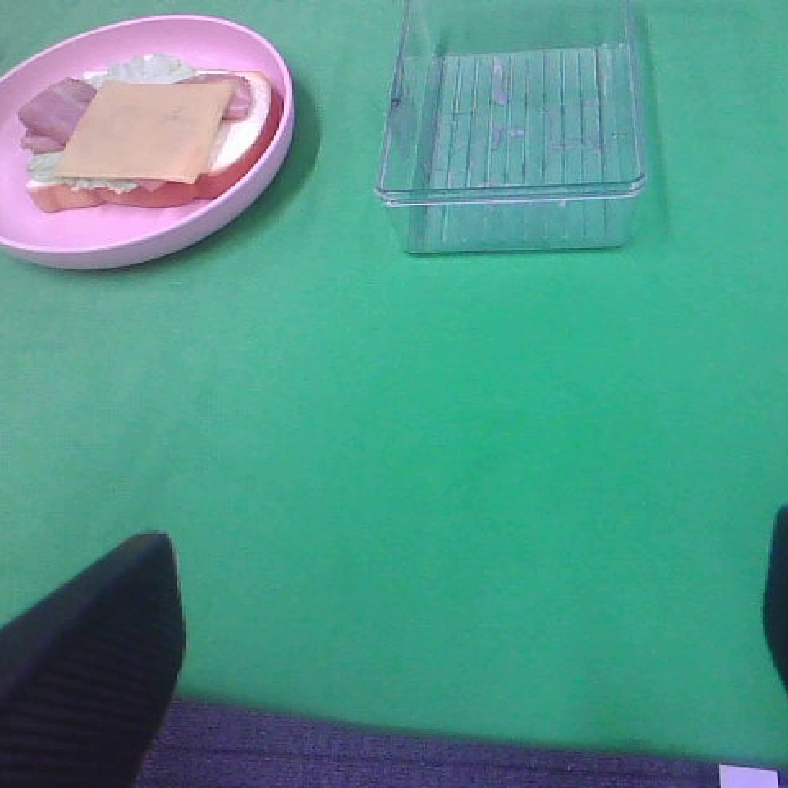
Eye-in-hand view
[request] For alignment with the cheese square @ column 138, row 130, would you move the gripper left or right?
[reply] left
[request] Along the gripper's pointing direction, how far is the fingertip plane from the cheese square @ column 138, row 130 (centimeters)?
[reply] 39.7
